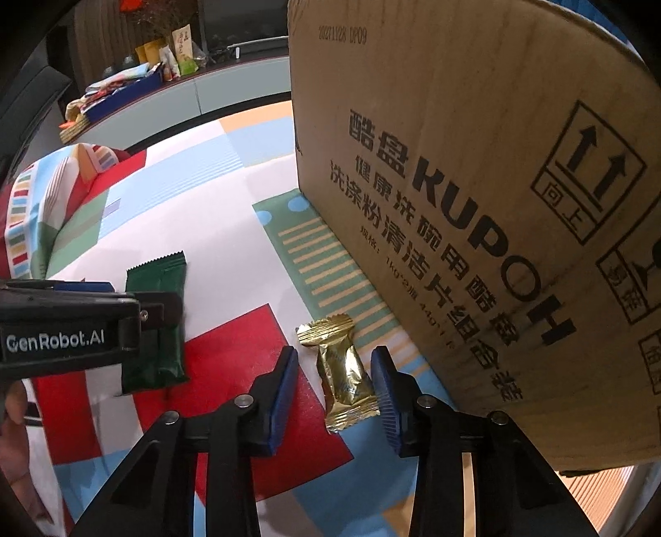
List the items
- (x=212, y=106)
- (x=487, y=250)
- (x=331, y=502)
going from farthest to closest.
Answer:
(x=212, y=106), (x=331, y=502), (x=487, y=250)

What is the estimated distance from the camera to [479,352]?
0.269 ft

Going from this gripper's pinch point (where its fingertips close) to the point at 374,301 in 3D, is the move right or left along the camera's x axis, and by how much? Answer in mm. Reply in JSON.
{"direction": "right", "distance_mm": 22}

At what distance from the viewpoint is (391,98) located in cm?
6.2

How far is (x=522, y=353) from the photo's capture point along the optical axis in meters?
0.060

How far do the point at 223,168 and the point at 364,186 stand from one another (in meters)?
0.180

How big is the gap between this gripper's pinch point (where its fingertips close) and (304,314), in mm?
29

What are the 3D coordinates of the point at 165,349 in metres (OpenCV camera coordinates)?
(-0.094, 0.036, 0.116)

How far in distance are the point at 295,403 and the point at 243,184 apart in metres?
0.180

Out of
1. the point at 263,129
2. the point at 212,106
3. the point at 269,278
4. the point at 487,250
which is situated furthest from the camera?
the point at 212,106

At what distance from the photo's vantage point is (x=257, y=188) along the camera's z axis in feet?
0.651

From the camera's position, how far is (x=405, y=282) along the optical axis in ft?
0.368

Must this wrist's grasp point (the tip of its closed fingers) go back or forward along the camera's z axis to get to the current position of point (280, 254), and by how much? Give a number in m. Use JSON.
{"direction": "forward", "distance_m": 0.034}

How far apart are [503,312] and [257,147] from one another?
0.266 meters

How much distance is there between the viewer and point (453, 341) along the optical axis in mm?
96

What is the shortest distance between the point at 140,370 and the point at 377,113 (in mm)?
165

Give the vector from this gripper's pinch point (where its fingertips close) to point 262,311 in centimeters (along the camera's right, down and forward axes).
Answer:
(-4.3, -2.1, 1.3)

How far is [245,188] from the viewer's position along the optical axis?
19.8cm

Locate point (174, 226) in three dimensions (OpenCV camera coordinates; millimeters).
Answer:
(-130, -47, 175)

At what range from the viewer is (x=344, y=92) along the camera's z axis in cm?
7.9

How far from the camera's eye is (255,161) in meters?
0.221

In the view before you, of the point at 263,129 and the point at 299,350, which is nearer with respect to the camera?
the point at 299,350

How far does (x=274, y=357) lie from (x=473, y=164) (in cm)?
12.3

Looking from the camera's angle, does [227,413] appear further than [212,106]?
No

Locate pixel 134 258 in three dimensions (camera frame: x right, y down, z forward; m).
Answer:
(-0.161, -0.021, 0.158)

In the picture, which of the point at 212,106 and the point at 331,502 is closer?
the point at 331,502
